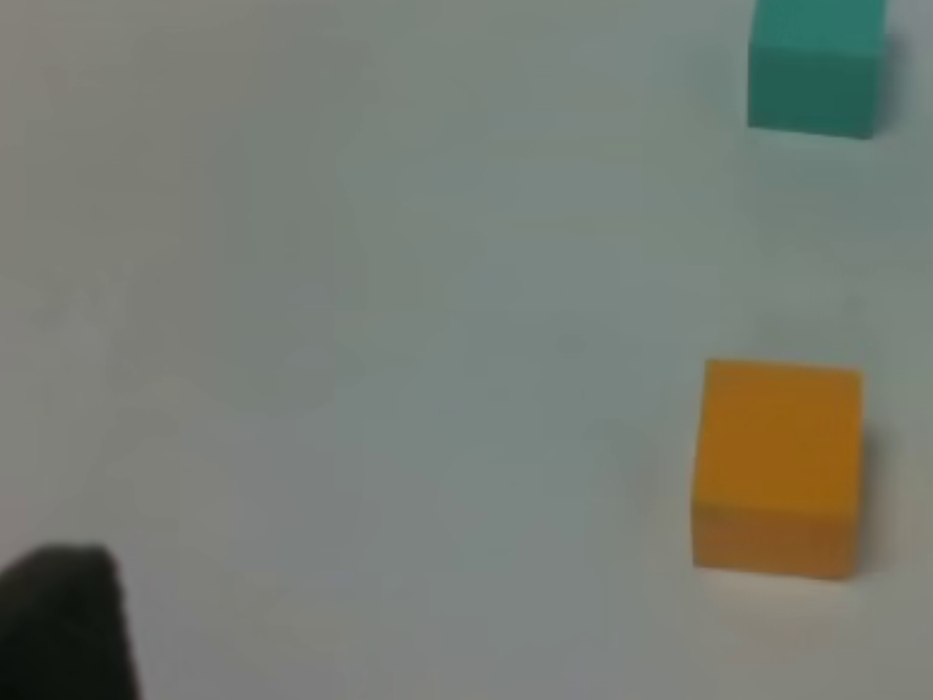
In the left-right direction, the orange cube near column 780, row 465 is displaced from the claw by 3.6 centimetres to the right.
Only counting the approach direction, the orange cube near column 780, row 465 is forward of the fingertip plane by 20.6 centimetres.
